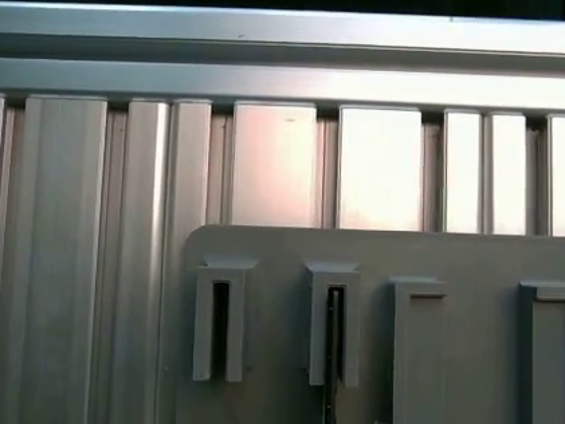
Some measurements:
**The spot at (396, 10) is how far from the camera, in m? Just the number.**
1.012

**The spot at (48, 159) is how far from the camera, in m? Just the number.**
0.196

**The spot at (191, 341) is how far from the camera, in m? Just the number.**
0.189

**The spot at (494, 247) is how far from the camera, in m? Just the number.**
0.190

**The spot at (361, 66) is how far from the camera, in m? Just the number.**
0.205

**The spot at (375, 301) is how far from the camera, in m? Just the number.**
0.187

